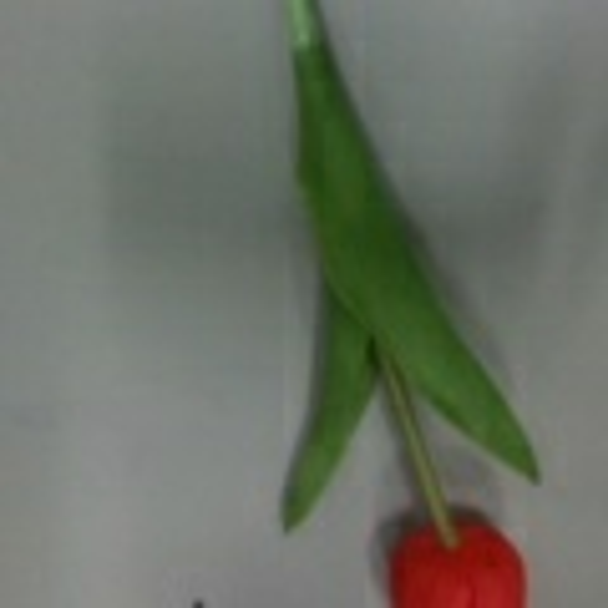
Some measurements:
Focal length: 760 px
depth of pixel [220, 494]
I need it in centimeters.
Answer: 20.7 cm
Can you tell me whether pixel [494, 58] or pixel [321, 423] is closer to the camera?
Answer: pixel [494, 58]
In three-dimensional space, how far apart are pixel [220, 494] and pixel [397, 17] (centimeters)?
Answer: 12.6 cm
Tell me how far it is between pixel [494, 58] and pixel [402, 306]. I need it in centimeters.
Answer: 5.5 cm
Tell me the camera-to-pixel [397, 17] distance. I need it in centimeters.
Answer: 16.0 cm
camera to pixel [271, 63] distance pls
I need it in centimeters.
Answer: 16.2 cm
